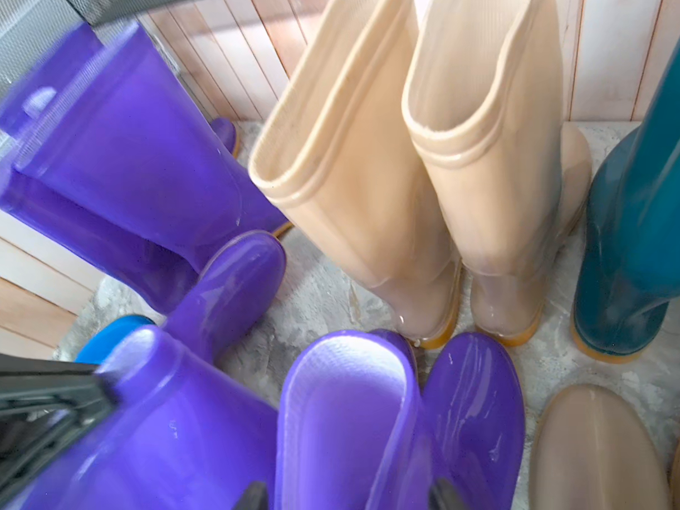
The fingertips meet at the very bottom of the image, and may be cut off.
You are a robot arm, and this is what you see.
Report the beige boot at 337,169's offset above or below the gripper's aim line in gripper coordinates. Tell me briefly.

Shift 2.1 inches up.

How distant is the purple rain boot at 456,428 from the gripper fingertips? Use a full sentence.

The purple rain boot at 456,428 sits 8.6 inches from the gripper's fingertips.

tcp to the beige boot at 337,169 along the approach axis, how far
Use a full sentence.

The forward offset of the beige boot at 337,169 from the gripper's fingertips along the approach axis is 5.3 inches.

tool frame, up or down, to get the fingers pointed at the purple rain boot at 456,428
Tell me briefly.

Move the gripper down.

